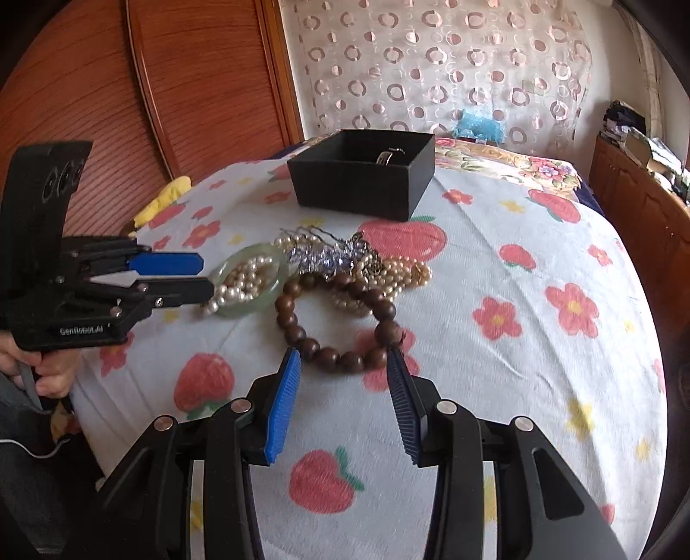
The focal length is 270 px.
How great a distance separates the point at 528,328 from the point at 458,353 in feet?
0.185

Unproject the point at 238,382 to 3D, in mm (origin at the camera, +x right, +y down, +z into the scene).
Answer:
(-65, 57, 149)

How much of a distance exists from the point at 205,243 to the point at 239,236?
4.6 cm

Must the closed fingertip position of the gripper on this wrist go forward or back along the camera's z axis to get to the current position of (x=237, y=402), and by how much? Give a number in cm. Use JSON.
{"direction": "back", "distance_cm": 5.2}

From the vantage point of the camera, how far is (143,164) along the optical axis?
2.150 ft

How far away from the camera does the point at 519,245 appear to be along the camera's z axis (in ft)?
0.655

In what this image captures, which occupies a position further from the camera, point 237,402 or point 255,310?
point 255,310

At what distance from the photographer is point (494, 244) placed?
20.4 centimetres

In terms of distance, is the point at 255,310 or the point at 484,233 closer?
the point at 255,310

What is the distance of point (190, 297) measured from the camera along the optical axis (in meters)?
0.149

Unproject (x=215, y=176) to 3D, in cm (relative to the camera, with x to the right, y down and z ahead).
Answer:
(-25.1, -22.3, 44.4)

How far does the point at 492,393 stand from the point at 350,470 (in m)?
0.085

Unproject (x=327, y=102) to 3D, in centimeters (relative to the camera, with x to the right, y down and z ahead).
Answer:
(-13.4, -159.7, 184.7)

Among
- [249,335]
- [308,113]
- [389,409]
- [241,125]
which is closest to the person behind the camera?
[389,409]

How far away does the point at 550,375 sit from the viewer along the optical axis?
11.9 centimetres

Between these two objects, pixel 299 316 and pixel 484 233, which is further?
pixel 484 233

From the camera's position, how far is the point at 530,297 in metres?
0.161

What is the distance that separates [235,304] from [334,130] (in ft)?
7.644

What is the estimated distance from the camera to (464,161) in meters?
0.996

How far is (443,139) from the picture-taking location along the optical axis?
3.801 feet

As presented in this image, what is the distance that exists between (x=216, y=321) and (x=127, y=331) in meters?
0.086

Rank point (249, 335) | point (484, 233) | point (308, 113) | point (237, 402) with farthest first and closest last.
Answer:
point (308, 113) > point (484, 233) > point (249, 335) > point (237, 402)

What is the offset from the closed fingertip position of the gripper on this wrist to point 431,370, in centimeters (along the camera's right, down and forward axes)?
(4.8, 0.8, 1.0)

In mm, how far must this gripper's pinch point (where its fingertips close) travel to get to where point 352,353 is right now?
15

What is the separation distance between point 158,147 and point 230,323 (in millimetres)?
913

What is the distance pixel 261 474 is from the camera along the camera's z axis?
109 mm

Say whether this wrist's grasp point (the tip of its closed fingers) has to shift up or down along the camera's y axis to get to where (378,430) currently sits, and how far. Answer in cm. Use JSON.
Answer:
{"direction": "down", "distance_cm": 3.4}
